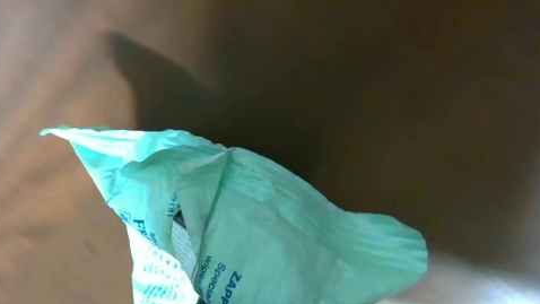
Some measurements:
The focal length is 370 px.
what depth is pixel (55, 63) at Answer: 11.4 cm
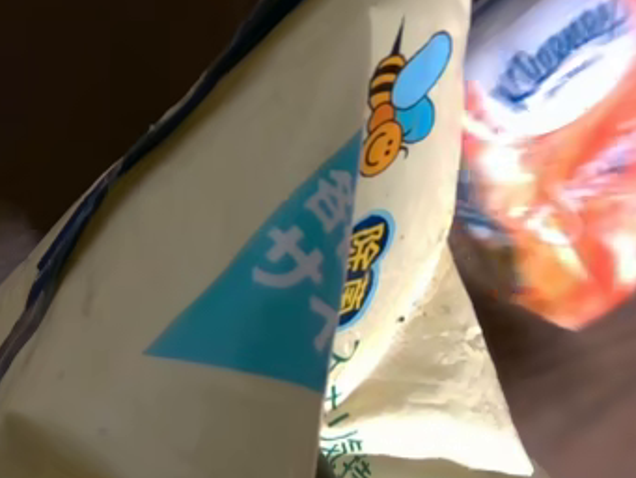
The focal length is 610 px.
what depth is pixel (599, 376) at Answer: 20.1 cm
